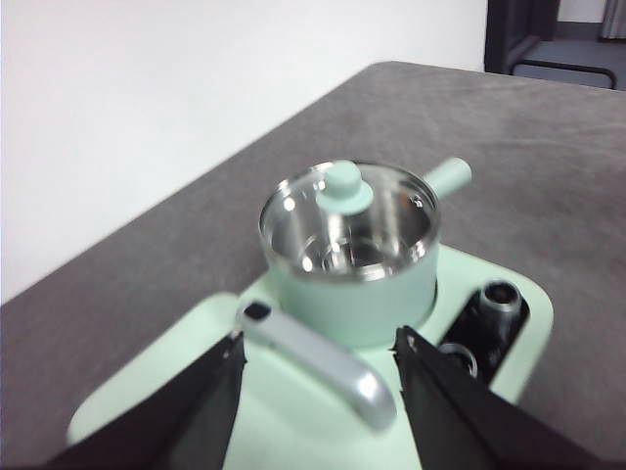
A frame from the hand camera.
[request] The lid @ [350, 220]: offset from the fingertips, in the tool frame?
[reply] 0.024 m right / 0.048 m down / 0.248 m forward
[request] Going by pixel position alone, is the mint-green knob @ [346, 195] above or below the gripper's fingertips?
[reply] above
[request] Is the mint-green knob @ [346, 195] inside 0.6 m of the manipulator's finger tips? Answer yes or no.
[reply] yes
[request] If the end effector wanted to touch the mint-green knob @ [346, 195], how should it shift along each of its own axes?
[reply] 0.020 m right / 0.025 m down / 0.245 m forward
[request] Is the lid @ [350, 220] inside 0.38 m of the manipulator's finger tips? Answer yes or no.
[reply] yes
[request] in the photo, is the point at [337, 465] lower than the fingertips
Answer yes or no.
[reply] yes
